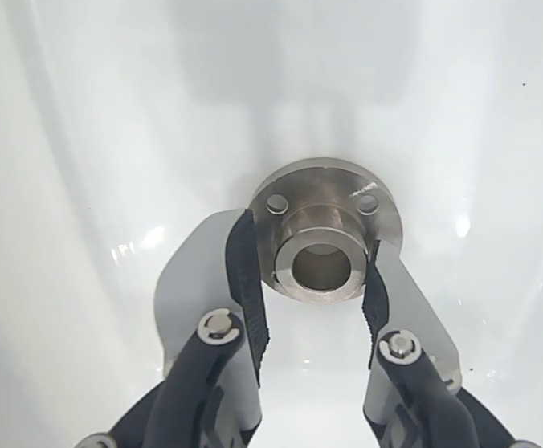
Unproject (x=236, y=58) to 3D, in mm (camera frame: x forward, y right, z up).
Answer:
(117, -10, 49)

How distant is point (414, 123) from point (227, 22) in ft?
0.20

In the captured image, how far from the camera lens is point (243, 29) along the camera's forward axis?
11.3 centimetres

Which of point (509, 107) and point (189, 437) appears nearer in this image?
point (189, 437)

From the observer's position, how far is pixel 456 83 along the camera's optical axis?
0.11 m

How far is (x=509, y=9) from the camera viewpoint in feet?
0.33

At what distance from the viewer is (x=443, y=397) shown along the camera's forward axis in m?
0.07

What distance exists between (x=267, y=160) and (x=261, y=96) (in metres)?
0.02

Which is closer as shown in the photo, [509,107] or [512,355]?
[509,107]

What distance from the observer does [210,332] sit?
0.09 metres

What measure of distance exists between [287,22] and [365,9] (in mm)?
22

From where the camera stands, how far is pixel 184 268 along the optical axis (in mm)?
106

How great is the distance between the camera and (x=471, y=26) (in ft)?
0.34

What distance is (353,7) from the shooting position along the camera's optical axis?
107 mm

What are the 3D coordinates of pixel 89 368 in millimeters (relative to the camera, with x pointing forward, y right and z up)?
(194, -91, -73)

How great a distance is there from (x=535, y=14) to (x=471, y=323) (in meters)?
0.11

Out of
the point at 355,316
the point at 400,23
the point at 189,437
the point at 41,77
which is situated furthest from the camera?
the point at 355,316

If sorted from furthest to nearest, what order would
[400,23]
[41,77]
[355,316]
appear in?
1. [355,316]
2. [41,77]
3. [400,23]

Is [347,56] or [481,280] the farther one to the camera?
[481,280]

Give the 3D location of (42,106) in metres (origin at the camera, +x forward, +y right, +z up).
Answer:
(0.132, -0.074, 0.038)

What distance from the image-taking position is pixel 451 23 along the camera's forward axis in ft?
0.34

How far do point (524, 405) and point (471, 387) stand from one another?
3.3 centimetres
